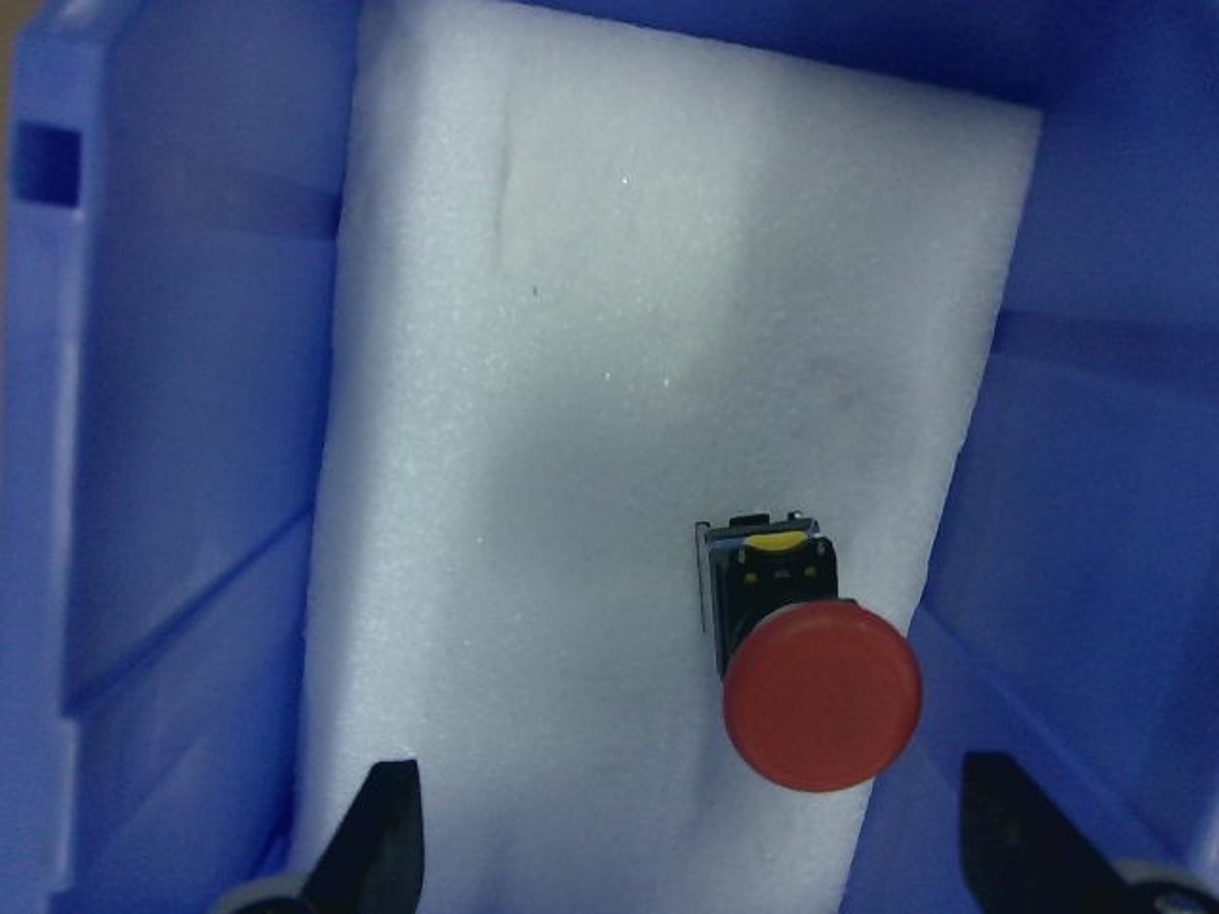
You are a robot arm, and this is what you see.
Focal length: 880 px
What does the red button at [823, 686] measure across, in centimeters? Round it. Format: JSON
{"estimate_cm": 4}
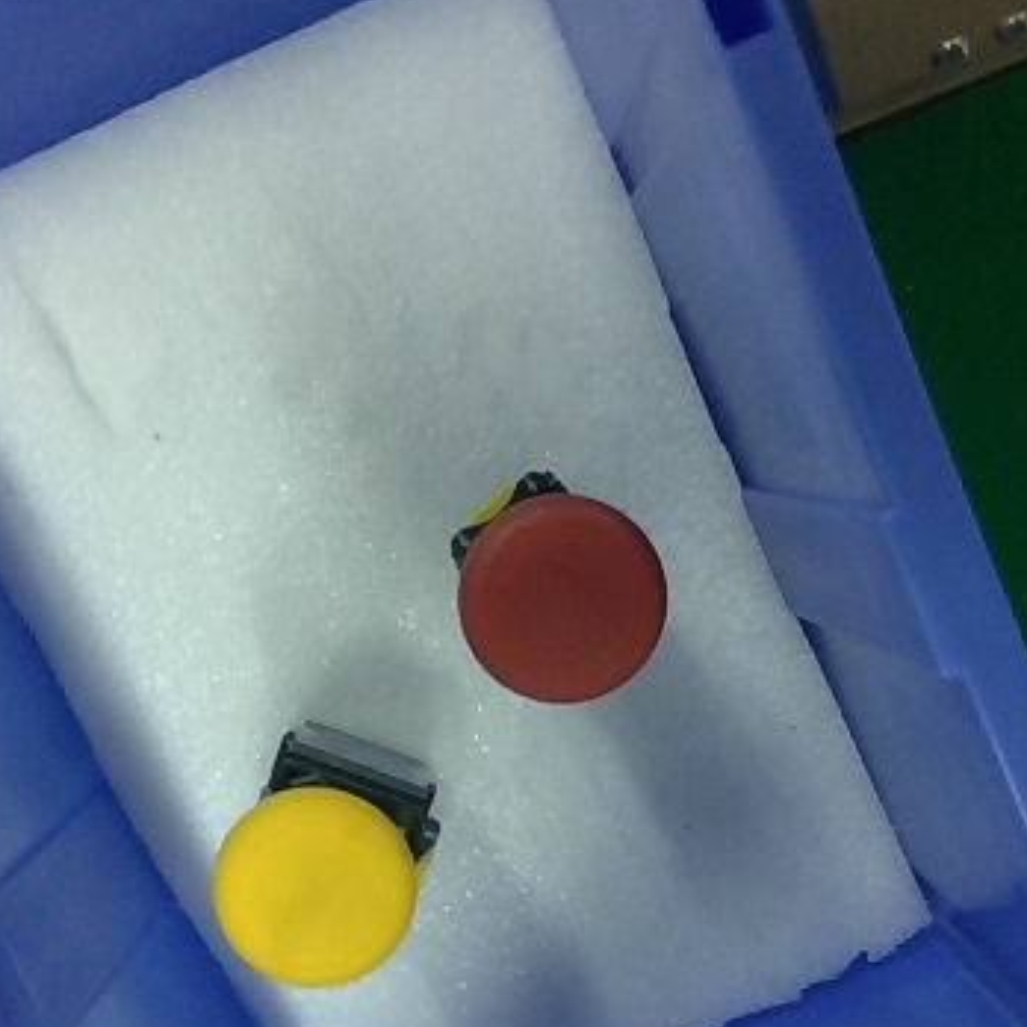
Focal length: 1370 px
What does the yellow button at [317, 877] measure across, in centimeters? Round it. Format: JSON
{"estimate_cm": 4}
